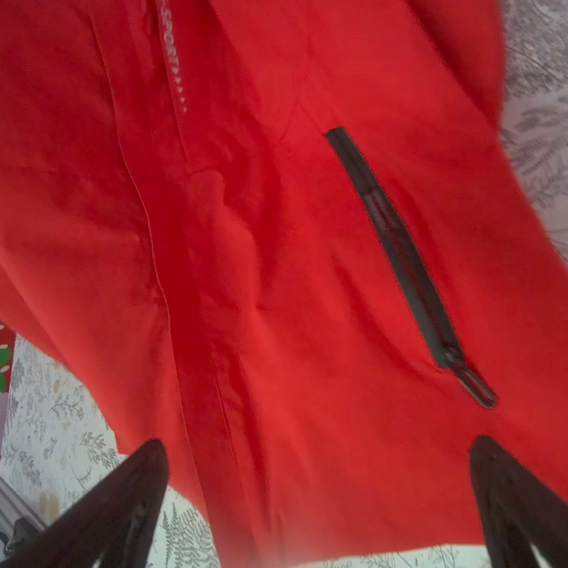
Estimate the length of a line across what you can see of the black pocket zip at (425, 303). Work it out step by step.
Actual size ~ 17.4 cm
Edges: (333, 130), (477, 401)
Size in the image = sqrt((477 - 333)**2 + (401 - 130)**2) = 307 px
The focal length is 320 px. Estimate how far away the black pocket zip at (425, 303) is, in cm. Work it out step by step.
Distance = focal length * actual size / size in the image = 320 * 17.4 / 307 = 18.1 cm
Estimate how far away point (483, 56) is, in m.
0.18
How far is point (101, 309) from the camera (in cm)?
21.5
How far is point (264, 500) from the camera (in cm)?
24.6
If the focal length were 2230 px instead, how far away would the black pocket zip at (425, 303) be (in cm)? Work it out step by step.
Distance = focal length * actual size / size in the image = 2230 * 17.4 / 307 = 126.4 cm
